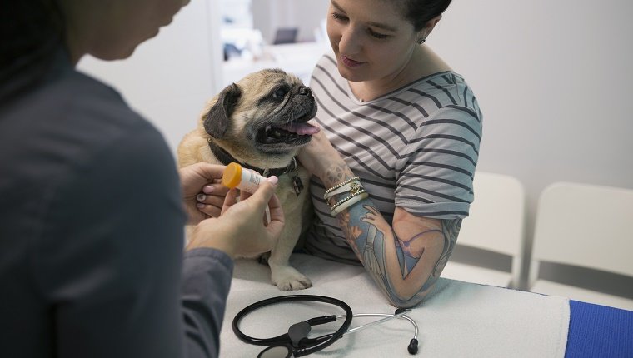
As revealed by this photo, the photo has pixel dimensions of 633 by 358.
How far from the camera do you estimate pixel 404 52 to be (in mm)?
1149

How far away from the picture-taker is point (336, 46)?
1.20 m

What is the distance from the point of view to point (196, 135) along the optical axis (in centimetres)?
141

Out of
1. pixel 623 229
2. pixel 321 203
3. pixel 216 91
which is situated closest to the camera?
pixel 321 203

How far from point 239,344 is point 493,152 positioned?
1.79 meters

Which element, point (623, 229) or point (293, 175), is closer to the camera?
point (293, 175)

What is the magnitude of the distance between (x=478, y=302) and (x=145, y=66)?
1.88m

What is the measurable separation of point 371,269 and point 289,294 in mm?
179

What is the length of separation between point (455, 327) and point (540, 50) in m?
1.62

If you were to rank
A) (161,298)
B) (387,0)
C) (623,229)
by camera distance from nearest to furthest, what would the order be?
(161,298), (387,0), (623,229)

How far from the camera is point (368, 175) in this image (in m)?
1.20

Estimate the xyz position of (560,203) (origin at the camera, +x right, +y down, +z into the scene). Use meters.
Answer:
(0.98, 0.10, 2.18)

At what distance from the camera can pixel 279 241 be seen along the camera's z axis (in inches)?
50.8

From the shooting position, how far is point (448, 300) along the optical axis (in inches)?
44.2

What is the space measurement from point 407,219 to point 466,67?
1.50 m

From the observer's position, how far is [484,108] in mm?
2404

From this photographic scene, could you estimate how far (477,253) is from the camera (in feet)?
8.34

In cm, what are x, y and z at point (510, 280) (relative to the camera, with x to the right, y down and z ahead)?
(81, 42, 225)

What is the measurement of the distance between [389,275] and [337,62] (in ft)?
1.65

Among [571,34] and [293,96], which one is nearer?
[293,96]

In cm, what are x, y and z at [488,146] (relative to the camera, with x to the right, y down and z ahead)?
(77, -14, 243)

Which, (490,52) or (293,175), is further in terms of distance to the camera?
(490,52)

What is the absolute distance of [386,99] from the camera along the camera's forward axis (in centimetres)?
120
